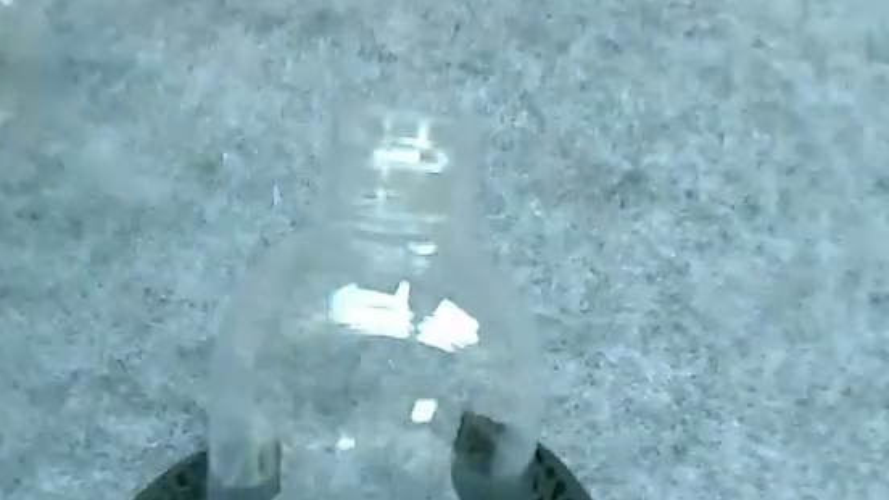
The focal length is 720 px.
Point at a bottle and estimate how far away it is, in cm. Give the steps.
Location: (376, 400)
Endpoints: (210, 402), (538, 402)
Size in the image = 538 - 210 = 328 px
Real size: about 6.4 cm
Distance = focal length * real size / size in the image = 720 * 6.4 / 328 = 14.0 cm
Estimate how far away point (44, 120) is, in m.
0.14
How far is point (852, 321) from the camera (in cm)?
15.6
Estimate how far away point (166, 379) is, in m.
0.14
